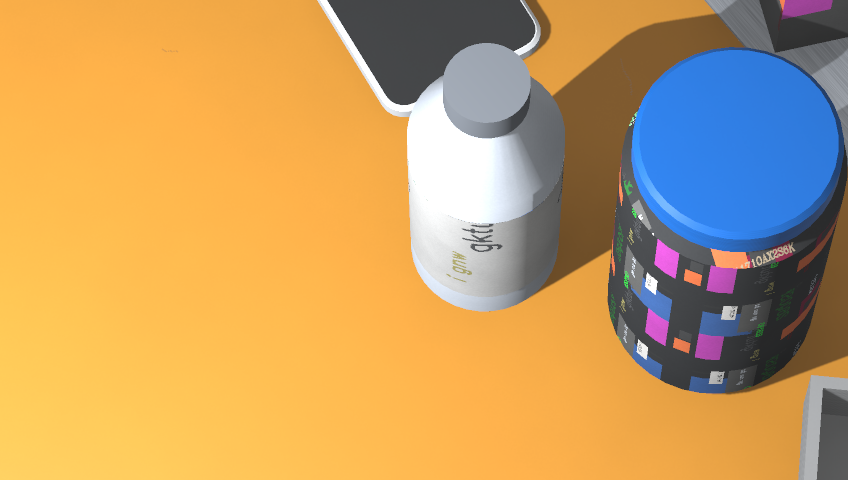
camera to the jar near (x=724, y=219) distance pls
1.1 metres.

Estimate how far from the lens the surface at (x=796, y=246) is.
1.2 metres.

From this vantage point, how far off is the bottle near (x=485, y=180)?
1.2 metres.

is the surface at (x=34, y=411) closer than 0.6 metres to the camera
No.

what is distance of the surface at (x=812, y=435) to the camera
1.2 metres.

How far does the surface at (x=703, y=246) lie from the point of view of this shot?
1.2 metres.

